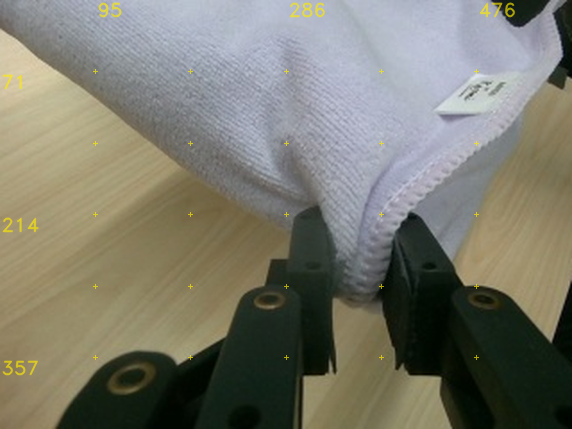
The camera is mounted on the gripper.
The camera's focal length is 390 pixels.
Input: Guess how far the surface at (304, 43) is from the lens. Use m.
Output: Approx. 0.113 m.
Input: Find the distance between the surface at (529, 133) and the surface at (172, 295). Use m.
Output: Approx. 0.371 m.
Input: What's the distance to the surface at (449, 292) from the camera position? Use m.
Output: Approx. 0.073 m.
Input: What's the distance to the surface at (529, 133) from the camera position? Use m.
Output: Approx. 0.376 m.
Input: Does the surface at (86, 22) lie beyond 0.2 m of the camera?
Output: No.
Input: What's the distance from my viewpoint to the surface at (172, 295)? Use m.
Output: Approx. 0.240 m.
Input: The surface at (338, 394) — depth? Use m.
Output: Approx. 0.221 m.
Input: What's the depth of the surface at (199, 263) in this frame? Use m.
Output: Approx. 0.254 m.
